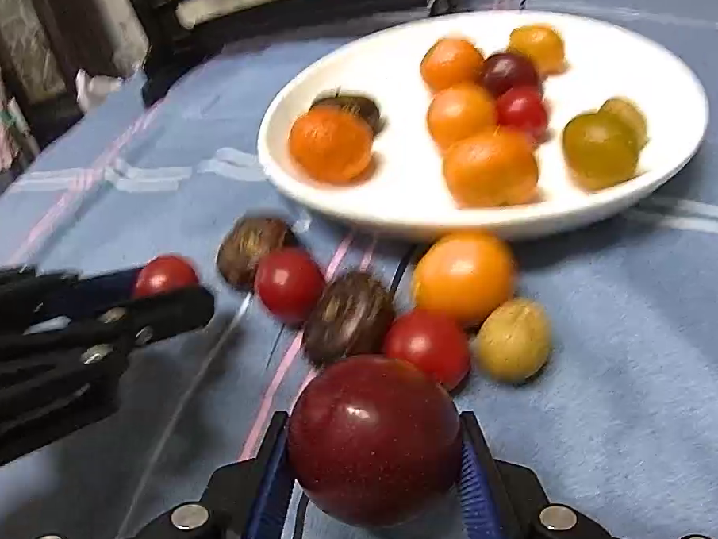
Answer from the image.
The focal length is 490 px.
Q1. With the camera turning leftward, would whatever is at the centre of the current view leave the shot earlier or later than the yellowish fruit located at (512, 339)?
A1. Later.

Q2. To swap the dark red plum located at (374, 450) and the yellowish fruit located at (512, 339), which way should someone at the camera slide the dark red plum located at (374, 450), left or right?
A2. Right.

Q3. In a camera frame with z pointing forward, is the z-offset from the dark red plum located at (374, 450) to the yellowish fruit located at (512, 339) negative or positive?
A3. Positive.

